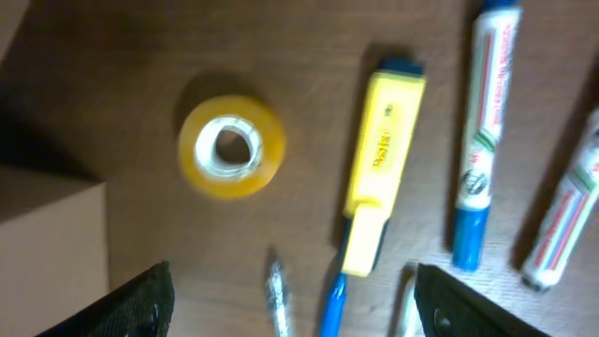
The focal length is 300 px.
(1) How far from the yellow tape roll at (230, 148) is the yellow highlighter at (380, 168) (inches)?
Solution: 3.4 inches.
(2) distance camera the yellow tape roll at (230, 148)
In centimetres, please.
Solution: 18.0 centimetres.
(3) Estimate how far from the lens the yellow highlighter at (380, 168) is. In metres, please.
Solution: 0.159 metres.
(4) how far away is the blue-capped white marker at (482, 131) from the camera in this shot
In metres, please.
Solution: 0.147 metres.
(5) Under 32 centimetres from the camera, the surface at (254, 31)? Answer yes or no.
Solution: Yes.
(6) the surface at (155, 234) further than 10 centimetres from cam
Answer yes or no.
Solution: Yes.
